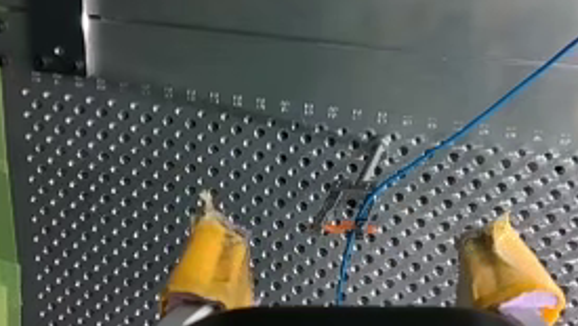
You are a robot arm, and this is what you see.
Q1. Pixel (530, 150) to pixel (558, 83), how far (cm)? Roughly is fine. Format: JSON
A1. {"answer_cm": 6}

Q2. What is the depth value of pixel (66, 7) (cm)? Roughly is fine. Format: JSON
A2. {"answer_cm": 53}

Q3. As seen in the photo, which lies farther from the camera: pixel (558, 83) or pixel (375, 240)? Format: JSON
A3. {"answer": "pixel (375, 240)"}

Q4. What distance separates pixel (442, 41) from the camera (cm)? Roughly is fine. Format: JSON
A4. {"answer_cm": 46}

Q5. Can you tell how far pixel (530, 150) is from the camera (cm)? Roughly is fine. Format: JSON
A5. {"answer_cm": 47}

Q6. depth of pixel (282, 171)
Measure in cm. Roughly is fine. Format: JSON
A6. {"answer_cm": 53}

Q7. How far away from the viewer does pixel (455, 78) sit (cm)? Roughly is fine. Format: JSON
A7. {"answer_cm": 47}

